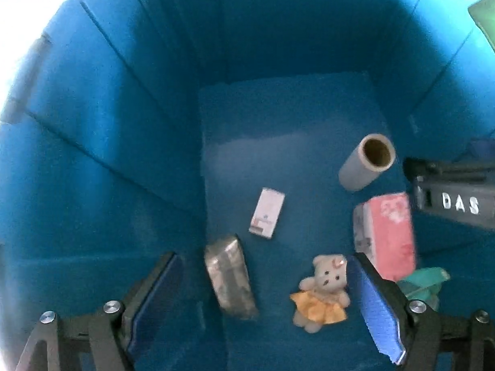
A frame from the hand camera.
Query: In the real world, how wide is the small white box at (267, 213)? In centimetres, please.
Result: 3 cm.
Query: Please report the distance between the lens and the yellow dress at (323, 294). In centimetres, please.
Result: 30 cm.
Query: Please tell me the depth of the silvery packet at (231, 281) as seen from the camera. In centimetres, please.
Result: 28 cm.
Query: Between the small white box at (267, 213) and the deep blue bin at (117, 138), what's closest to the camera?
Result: The deep blue bin.
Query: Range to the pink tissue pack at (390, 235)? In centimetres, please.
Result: 26 cm.
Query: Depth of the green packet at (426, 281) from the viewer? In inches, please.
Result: 9 in.
